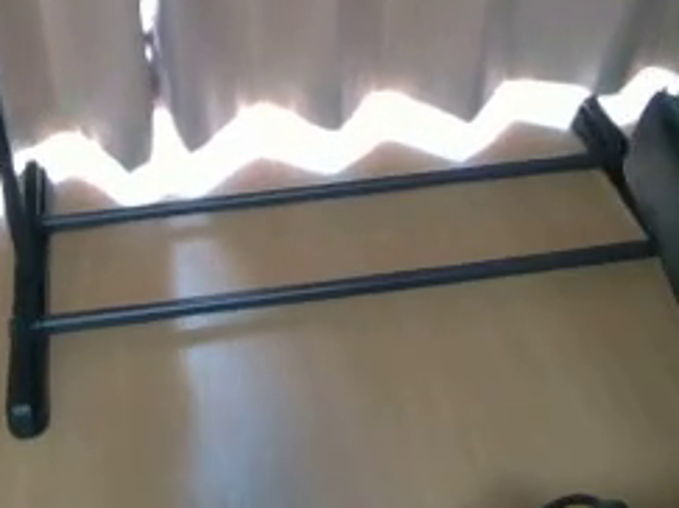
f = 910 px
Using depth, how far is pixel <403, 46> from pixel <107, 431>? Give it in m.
Roughly 0.606 metres.
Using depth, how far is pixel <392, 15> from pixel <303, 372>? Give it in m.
Roughly 0.467 metres.
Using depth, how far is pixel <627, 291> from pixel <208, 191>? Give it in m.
Roughly 0.505 metres.
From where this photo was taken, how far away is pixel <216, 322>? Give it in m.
1.018 metres, roughly.
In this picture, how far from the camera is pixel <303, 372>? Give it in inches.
Estimated at 38.5 inches.
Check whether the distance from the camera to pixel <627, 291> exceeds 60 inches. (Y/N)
N.
